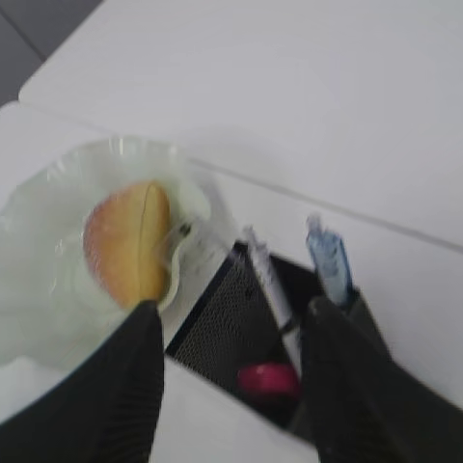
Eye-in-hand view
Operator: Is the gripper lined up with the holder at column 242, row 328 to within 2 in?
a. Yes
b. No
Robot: b
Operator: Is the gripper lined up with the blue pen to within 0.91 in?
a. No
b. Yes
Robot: a
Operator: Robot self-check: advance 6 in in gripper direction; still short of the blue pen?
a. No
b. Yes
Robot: a
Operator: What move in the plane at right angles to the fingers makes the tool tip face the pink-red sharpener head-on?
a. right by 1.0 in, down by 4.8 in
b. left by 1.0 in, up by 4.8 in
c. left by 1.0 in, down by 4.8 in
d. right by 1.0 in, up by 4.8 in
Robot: a
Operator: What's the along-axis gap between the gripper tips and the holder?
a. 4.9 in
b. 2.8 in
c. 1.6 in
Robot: a
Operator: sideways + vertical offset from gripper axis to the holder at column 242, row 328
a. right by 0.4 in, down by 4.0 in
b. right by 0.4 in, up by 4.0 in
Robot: a
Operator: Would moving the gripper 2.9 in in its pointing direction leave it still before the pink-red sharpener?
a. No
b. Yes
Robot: b
